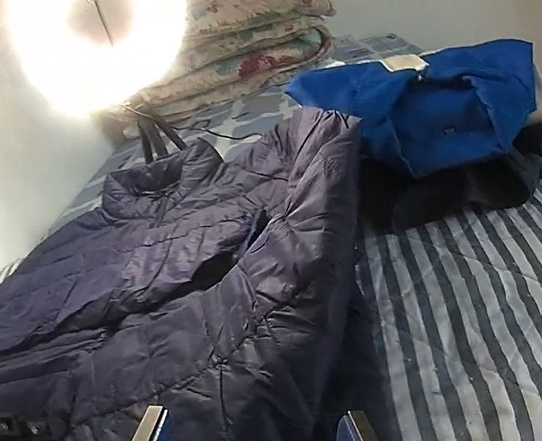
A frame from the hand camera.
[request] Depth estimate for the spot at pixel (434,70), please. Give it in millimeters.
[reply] 434 mm
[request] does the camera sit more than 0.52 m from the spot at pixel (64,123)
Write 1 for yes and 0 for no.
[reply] 1
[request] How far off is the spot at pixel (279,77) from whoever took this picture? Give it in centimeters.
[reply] 118.1 cm
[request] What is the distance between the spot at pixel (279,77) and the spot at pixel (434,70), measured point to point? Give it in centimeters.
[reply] 80.0 cm
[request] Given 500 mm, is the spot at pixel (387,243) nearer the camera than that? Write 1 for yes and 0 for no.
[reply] 1
